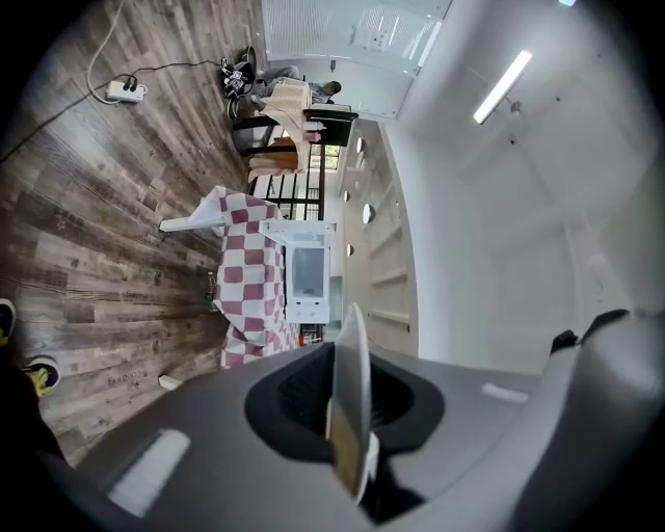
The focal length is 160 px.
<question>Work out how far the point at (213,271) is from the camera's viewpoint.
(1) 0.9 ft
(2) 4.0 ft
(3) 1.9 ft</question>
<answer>(2) 4.0 ft</answer>
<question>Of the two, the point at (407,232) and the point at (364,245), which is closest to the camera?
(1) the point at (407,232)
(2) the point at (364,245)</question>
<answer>(1) the point at (407,232)</answer>
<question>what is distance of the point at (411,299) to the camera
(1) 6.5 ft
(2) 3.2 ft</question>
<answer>(1) 6.5 ft</answer>
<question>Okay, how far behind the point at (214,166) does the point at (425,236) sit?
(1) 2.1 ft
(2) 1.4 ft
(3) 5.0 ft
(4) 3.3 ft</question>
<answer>(4) 3.3 ft</answer>
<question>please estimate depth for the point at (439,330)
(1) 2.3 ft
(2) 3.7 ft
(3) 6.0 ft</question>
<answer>(3) 6.0 ft</answer>
